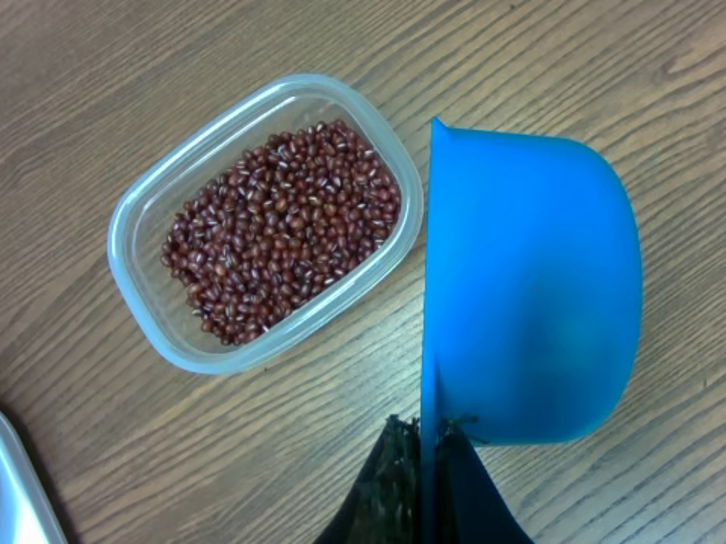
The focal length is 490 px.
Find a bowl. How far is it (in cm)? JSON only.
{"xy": [304, 98], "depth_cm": 26.2}
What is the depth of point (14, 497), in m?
0.30
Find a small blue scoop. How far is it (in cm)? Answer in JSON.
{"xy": [533, 301], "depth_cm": 9.5}
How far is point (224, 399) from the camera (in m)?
0.31
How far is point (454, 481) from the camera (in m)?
0.07
